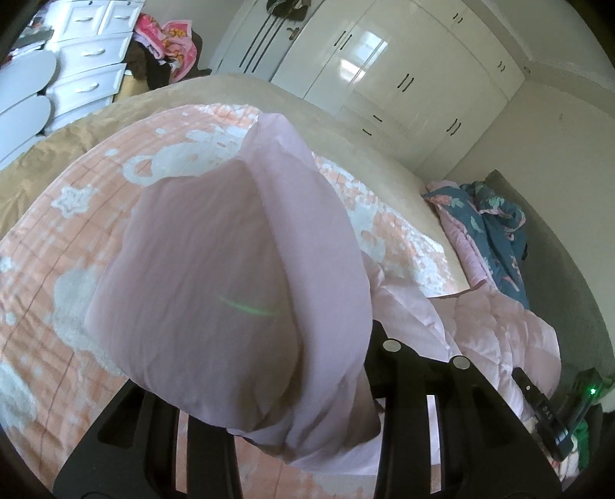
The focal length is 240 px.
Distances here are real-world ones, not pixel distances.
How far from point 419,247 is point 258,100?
2.845 feet

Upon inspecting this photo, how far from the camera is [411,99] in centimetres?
204.6

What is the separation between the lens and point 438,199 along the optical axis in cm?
121.6

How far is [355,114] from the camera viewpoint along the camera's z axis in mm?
2265

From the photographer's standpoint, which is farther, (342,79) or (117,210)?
(342,79)

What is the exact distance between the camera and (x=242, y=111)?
554mm

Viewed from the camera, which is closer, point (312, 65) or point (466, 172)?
point (312, 65)

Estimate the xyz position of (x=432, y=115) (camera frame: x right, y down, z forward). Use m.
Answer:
(1.422, -1.463, 2.121)

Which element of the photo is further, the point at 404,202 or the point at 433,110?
the point at 433,110

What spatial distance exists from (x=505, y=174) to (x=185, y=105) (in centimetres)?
271.6

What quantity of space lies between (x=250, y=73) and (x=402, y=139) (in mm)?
2072

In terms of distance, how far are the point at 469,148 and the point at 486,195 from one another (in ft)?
5.753

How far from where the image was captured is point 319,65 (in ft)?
6.301

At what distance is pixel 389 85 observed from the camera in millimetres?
1977

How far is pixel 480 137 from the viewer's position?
2.153 m

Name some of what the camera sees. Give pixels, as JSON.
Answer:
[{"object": "bunched pink quilt", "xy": [231, 276]}]

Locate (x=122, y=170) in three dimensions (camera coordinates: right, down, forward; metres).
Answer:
(-0.289, -0.116, 0.272)

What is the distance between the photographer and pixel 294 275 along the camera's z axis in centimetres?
7.2
